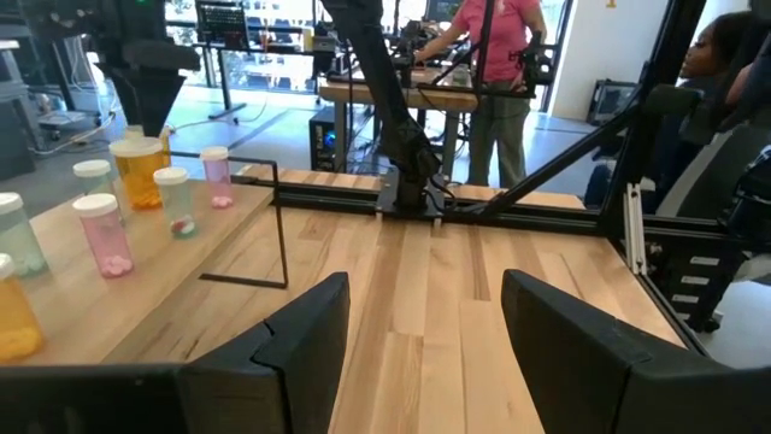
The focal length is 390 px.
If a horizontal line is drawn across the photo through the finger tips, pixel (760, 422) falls below it.
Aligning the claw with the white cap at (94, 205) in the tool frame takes 8.9 inches to the left and 1.2 inches down.
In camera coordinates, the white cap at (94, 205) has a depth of 11.0 inches.
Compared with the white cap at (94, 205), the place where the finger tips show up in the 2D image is lower.
